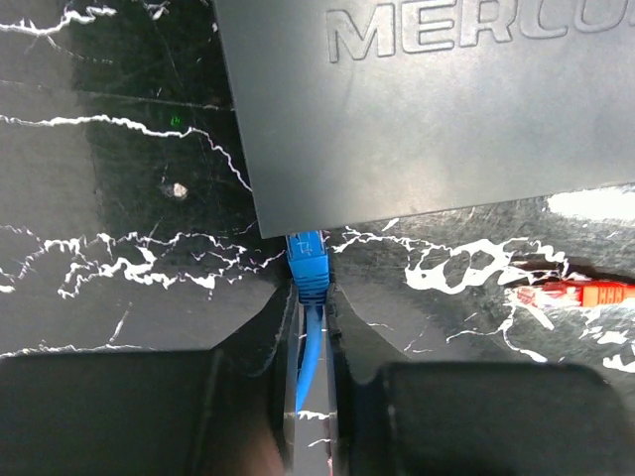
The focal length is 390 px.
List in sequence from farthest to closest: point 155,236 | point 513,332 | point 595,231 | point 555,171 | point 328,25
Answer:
1. point 513,332
2. point 595,231
3. point 155,236
4. point 555,171
5. point 328,25

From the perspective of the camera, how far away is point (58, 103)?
4.43 inches

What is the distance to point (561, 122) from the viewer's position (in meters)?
0.105

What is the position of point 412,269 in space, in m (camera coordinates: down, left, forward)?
(0.011, -0.037, 0.155)

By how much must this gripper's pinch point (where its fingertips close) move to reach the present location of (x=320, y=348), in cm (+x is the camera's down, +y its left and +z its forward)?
(2.7, -0.3, 1.8)

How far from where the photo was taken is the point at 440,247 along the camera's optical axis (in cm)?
15.1

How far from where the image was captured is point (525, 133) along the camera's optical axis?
105 millimetres

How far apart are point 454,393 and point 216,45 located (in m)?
0.112

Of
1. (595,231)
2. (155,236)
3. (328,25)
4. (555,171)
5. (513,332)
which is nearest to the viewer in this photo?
(328,25)

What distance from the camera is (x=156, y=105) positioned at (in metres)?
0.116

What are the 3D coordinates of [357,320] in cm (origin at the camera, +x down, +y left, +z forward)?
(2.1, -1.0, 10.2)

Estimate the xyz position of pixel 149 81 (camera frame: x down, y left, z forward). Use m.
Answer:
(-0.047, 0.050, 0.113)

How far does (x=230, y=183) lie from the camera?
0.130 m

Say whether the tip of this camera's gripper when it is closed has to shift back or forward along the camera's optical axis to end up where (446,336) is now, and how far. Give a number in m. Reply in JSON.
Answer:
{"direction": "forward", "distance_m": 0.025}

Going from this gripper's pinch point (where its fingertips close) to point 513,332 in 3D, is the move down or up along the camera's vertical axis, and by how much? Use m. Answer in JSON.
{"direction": "down", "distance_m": 0.023}

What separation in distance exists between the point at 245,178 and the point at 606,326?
0.183m

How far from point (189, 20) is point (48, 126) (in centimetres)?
5.3

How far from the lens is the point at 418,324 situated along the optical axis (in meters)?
0.169

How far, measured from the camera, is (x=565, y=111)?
0.342 ft

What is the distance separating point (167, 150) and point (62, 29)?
0.133 ft

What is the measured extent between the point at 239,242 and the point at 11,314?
0.299ft

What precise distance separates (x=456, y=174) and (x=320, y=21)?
54mm

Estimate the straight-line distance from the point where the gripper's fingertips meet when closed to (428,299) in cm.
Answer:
5.0

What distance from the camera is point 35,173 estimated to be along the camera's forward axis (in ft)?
0.397

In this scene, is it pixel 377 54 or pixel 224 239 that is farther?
pixel 224 239

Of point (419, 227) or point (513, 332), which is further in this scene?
point (513, 332)

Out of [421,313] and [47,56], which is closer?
[47,56]
